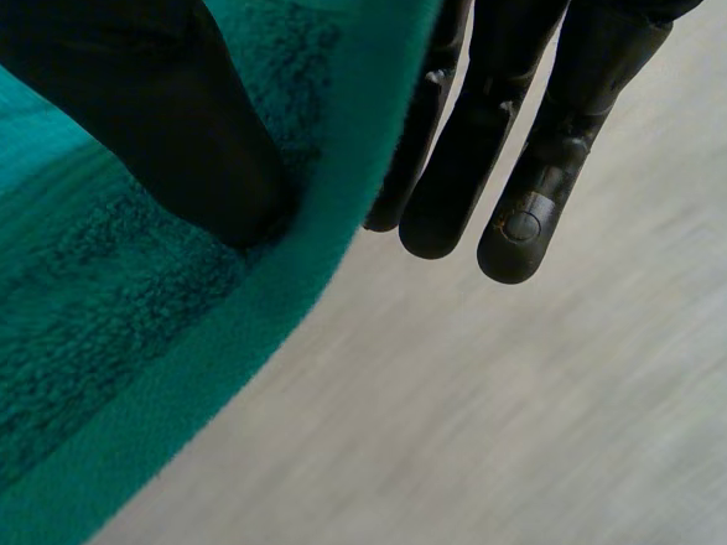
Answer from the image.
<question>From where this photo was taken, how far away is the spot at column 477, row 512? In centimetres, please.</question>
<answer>Approximately 47.9 cm.</answer>
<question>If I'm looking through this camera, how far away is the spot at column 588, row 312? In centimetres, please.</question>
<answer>Approximately 54.1 cm.</answer>
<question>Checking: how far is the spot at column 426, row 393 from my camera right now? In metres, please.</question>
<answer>Approximately 0.497 m.</answer>
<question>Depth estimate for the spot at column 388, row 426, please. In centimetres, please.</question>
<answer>Approximately 48.4 cm.</answer>
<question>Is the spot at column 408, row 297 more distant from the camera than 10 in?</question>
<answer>Yep.</answer>
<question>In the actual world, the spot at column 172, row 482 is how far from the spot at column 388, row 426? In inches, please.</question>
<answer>Approximately 8.2 in.</answer>
